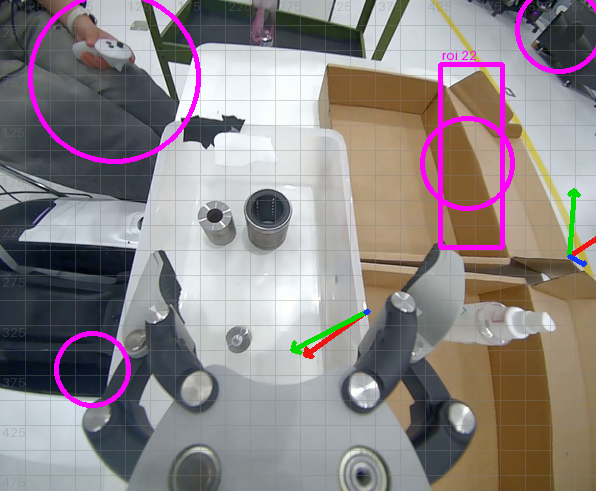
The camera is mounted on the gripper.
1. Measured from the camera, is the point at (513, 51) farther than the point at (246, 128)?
yes
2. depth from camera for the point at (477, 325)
approx. 19.4 cm
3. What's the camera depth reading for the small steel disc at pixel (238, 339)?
approx. 21.0 cm
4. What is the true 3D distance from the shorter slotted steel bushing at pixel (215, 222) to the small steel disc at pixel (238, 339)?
approx. 12.6 cm
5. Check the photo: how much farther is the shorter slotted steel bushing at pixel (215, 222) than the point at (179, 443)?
approx. 20.4 cm
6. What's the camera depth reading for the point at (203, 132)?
approx. 24.8 cm
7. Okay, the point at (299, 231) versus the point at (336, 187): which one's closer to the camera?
the point at (336, 187)
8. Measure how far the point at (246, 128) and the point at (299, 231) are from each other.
approx. 14.6 cm
